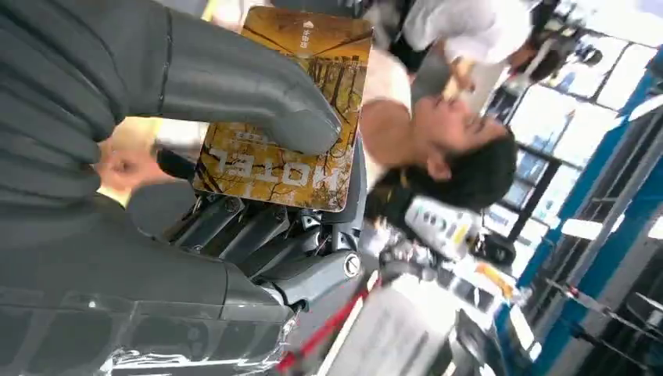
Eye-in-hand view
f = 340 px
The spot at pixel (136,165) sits 523 millimeters from the camera.
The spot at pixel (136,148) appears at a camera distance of 521 millimeters.
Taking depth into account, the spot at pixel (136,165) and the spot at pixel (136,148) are 27 millimeters apart.
